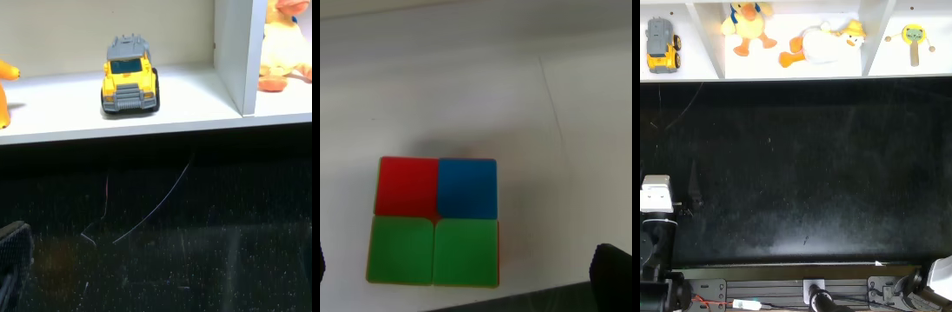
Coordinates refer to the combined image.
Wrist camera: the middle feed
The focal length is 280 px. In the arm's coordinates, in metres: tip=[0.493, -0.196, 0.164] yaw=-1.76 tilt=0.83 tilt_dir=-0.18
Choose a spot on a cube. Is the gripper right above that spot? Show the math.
Cube: pixel (419, 241)
Where the gripper would land: (458, 247)
Error right in the image ≈ -0.016 m
Error up in the image ≈ 0.002 m
Image right, in the arm's axes = (cos(yaw), sin(yaw)) = (cos(-1.76), sin(-1.76)) = (-0.188, -0.982)
Image up, in the arm's axes = (-sin(yaw), cos(yaw)) = (0.982, -0.188)
Move = error right * image right + error up * image up = -0.016 * (-0.188, -0.982) + 0.002 * (0.982, -0.188) = (0.005, 0.015) m
Goal = tip + move = (0.493, -0.196) + (0.005, 0.015) = (0.498, -0.181) m
Distance to move = sqrt(0.005^2 + 0.015^2) = 0.016 m
Lined up (within 0.02 m)? 0.016 < 0.02, so yes
